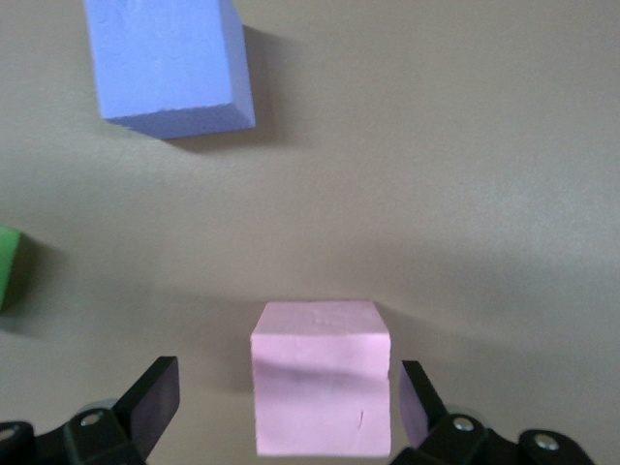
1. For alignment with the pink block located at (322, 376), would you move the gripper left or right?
right
